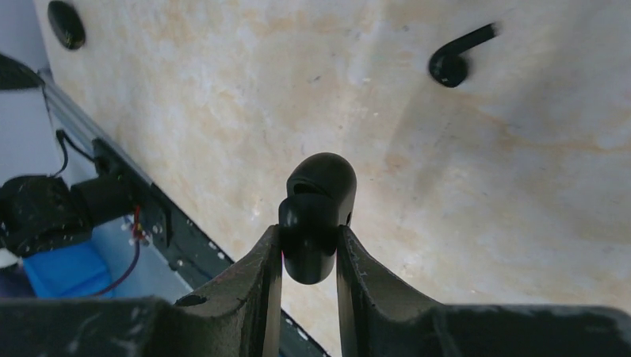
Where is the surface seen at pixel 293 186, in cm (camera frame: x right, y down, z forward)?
(-0.8, 0.3, 13.2)

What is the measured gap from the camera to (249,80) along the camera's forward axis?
0.257m

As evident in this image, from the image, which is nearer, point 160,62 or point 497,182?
point 497,182

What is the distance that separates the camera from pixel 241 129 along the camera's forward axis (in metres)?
0.284

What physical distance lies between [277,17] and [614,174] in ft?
0.640

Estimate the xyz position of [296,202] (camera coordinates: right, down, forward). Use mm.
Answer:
(-7, 9, 123)

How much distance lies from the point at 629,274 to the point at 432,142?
0.333ft

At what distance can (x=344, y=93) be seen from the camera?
20.5 cm

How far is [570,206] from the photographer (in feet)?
0.485

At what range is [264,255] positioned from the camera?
0.104 m

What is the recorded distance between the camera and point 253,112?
0.877 feet

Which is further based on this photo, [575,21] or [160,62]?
[160,62]

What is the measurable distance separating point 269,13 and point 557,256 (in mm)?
214

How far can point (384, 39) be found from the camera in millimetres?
178

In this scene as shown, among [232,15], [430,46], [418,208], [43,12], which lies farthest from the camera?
[43,12]

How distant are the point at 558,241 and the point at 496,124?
0.202 ft

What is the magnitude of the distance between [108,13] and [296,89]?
27.0cm

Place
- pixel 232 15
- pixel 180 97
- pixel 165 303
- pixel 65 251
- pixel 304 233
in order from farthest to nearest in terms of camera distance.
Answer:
pixel 65 251, pixel 180 97, pixel 232 15, pixel 304 233, pixel 165 303

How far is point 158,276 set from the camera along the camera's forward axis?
1.784 ft

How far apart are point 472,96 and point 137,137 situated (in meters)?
0.398

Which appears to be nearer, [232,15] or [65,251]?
[232,15]

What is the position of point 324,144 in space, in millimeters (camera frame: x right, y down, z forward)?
(6, -22, 230)

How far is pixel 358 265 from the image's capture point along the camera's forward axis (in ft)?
0.318
